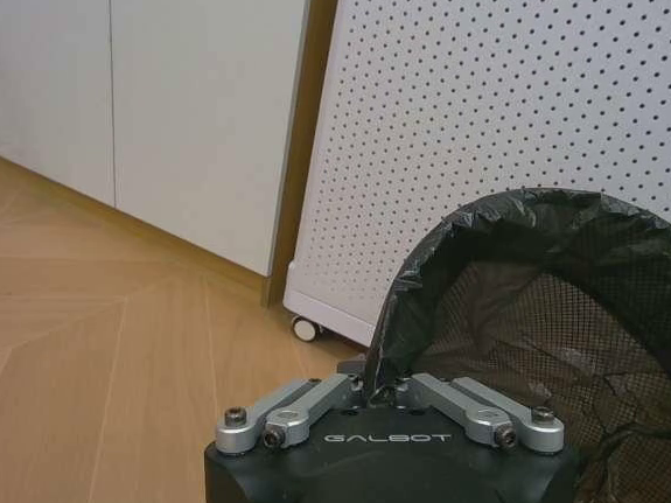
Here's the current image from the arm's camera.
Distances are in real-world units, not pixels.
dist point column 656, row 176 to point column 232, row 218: 0.63 m
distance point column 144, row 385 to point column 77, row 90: 0.62 m
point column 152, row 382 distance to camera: 0.66 m
